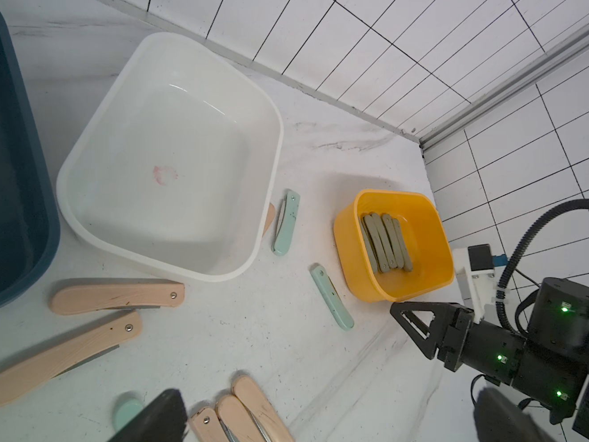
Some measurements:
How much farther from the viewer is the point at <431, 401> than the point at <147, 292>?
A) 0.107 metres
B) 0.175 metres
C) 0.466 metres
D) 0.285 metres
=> B
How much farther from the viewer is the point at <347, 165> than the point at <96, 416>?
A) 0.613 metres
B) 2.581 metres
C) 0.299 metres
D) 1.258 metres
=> C
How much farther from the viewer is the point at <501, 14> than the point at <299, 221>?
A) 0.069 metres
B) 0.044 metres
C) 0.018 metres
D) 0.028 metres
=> A
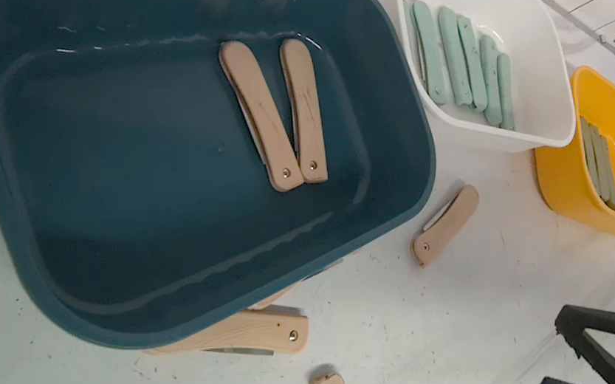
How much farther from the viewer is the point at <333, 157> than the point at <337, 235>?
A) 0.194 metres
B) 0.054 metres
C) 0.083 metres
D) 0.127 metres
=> B
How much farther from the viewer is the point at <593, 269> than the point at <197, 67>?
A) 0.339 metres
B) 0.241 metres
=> B
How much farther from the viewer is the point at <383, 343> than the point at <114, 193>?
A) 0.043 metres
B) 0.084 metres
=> B
